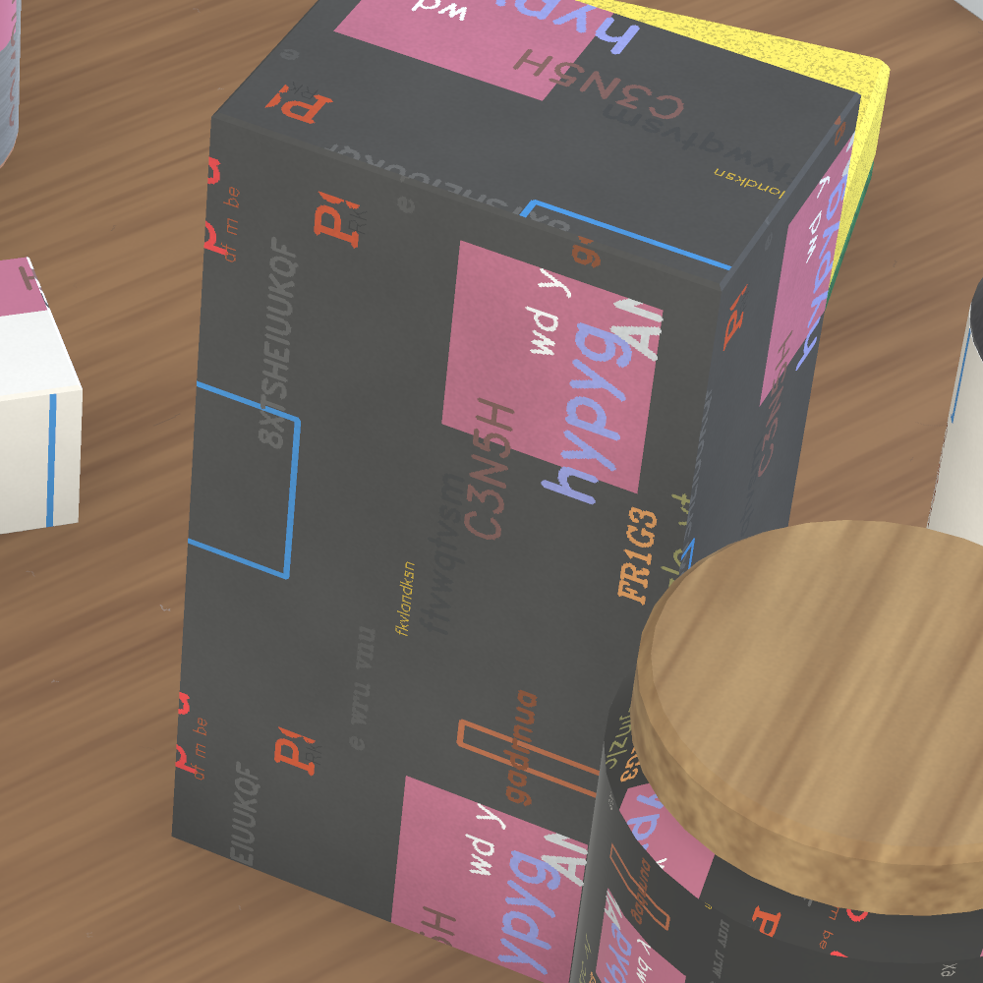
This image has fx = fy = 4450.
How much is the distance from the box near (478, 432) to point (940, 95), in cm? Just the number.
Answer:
34.5
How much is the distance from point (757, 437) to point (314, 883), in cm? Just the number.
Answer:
13.6
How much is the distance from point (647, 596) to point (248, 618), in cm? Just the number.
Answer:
8.6
